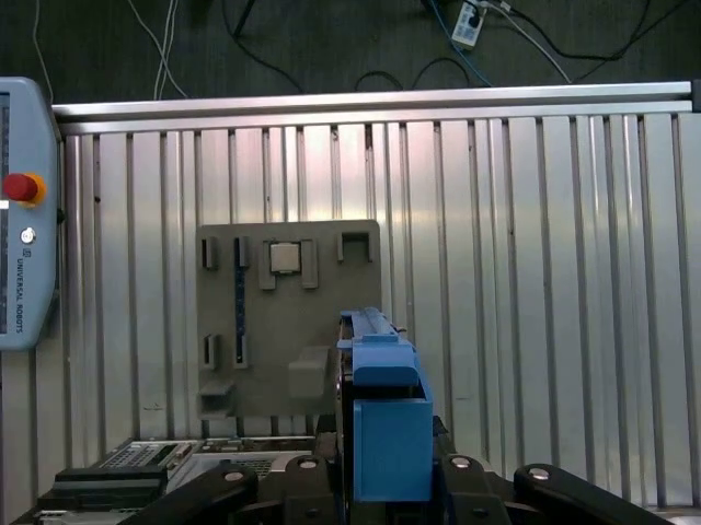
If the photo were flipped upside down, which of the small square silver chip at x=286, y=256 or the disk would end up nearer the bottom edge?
The small square silver chip

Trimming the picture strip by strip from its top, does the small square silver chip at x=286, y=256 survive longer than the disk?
No

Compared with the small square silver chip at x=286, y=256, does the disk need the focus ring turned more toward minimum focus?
Yes

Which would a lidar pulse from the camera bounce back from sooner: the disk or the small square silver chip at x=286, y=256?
The disk

